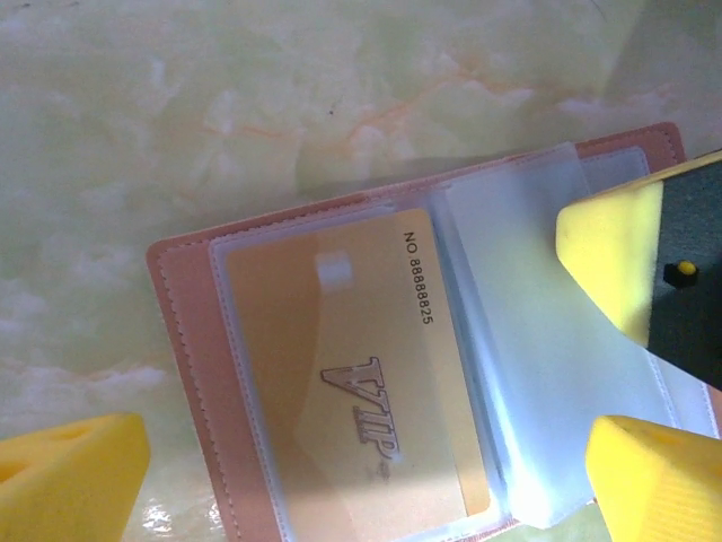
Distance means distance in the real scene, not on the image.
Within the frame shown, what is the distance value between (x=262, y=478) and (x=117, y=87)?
0.11 meters

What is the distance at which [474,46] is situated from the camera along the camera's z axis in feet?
0.43

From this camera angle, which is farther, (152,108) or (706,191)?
(152,108)

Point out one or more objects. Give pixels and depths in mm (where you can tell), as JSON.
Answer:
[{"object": "gold credit card", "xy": [351, 385], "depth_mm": 117}, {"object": "open card holder", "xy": [186, 340], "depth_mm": 115}, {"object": "clear sleeve", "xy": [530, 374]}]

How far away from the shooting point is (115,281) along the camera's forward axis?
0.12 m

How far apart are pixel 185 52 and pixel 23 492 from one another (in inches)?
4.24

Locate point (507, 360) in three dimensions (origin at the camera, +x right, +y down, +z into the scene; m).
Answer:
(0.040, 0.025, 0.122)

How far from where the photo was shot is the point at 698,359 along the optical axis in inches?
3.49

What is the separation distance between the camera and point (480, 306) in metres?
0.12

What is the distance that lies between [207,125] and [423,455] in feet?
0.35

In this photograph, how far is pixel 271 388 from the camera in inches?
4.52

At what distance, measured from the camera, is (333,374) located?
116 mm

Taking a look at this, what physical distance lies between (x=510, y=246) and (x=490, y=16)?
0.231 feet

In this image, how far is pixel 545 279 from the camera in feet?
0.41

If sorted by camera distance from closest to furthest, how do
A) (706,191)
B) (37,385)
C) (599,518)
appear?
(706,191) < (37,385) < (599,518)

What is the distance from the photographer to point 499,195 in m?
0.12

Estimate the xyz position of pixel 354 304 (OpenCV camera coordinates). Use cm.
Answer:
(-0.2, 0.9, 11.6)

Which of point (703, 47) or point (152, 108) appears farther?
point (703, 47)
